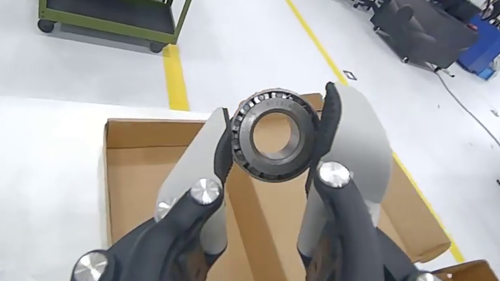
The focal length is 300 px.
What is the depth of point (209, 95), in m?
1.55
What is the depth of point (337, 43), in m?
2.69
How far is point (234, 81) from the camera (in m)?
1.71
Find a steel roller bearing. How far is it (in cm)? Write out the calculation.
Pixel: (284, 164)
Edges: (263, 180), (281, 90)
Apparent size = √((281 − 263)² + (180 − 90)²) = 92 px
True size ≈ 3.7 cm
Distance = focal length × true size / apparent size = 300 × 3.7 / 92 = 12.1 cm
